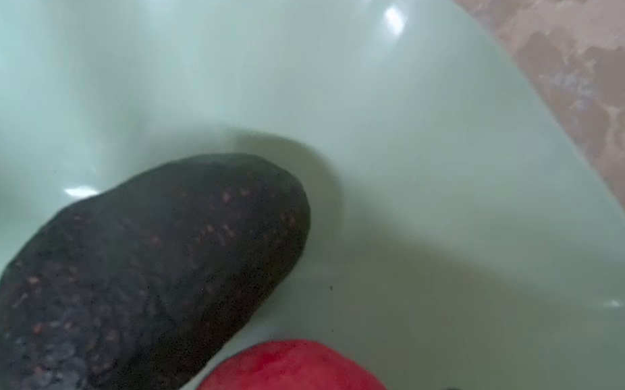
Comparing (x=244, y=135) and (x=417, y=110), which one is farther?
(x=244, y=135)

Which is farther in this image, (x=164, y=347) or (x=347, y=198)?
(x=347, y=198)

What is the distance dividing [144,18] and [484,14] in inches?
4.95

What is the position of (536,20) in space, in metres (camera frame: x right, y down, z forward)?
(0.083, -0.062, 0.176)

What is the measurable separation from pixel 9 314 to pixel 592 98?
0.633 feet

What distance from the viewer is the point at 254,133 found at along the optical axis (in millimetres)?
144

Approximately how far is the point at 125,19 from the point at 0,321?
8.4cm

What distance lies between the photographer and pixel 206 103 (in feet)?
0.468

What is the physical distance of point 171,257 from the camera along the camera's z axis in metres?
0.110

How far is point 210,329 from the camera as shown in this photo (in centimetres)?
11.5

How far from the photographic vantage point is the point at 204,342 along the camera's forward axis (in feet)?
0.379

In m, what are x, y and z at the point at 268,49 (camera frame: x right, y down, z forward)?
(-0.013, -0.039, 0.127)

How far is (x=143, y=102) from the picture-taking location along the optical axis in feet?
0.474

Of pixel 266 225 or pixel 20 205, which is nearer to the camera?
pixel 266 225

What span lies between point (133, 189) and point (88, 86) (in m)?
0.045

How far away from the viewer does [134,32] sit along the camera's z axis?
130 millimetres

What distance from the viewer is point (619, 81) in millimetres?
170

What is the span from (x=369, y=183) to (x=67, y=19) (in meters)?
0.099

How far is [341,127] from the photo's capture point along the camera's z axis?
130mm

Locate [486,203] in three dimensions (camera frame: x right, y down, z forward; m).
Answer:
(0.039, 0.001, 0.108)

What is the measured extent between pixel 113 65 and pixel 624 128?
0.567ft
